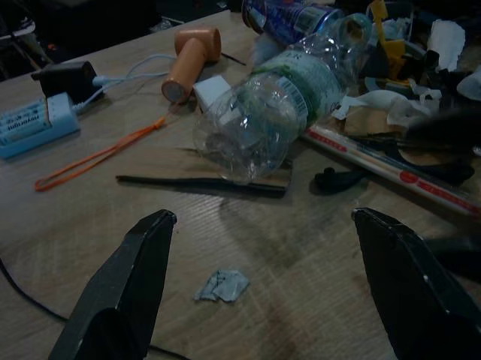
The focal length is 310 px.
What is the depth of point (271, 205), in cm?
26.6
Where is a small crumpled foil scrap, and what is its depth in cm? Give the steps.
Pixel: (222, 284)
Edge pixels: (220, 300), (223, 269)
Span in pixels = √((223 - 220)² + (300 - 269)²) = 31 px
True span ≈ 2.2 cm
Distance = focal length × true span / span in pixels = 310 × 2.2 / 31 = 22.0 cm
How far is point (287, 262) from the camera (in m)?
0.227
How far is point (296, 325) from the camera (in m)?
0.197
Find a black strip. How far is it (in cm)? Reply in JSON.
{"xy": [204, 183], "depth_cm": 29.0}
